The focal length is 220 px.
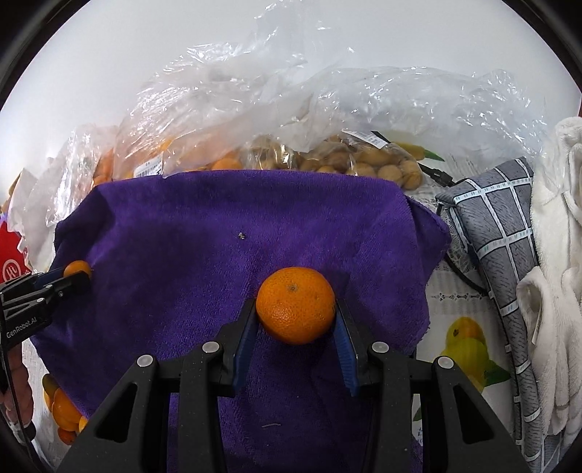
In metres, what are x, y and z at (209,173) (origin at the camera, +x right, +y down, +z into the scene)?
(-0.068, -0.059, 0.161)

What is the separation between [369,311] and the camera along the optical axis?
11.2 cm

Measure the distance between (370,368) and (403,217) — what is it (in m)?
0.09

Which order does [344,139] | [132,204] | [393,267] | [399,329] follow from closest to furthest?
1. [399,329]
2. [393,267]
3. [344,139]
4. [132,204]

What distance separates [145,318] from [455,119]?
0.26 metres

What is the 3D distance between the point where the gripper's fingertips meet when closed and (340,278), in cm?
3.3

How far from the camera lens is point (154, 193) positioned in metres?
0.18

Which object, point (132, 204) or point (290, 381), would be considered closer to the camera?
point (290, 381)

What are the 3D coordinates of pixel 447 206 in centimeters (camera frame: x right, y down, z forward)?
(12.2, -3.3, 14.7)

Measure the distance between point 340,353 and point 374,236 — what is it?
7.7 cm

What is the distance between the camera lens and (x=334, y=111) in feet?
0.38

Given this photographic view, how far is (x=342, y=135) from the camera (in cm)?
16.2

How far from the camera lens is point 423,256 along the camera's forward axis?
13.8 centimetres

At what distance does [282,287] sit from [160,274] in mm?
111

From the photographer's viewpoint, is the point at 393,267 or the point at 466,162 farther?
the point at 466,162

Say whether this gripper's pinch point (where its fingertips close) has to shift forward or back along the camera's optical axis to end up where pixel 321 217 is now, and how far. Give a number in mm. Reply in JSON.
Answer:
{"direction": "forward", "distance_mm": 26}

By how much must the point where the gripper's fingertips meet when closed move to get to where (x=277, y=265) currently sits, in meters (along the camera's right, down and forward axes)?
(-0.013, -0.025, 0.018)

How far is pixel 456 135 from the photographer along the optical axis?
119 millimetres

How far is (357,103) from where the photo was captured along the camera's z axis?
110 millimetres

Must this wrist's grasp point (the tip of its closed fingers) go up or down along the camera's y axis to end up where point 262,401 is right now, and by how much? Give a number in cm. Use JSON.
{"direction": "down", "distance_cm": 4.8}

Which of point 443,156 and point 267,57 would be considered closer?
point 267,57

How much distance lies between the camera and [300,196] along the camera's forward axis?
154mm

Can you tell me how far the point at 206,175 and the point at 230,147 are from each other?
0.101 feet

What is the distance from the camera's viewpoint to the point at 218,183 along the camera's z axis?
0.16 meters

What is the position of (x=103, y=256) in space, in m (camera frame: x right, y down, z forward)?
(-0.200, 0.009, 0.169)

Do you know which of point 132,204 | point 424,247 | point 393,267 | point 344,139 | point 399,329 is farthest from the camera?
point 132,204

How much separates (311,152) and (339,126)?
51 millimetres
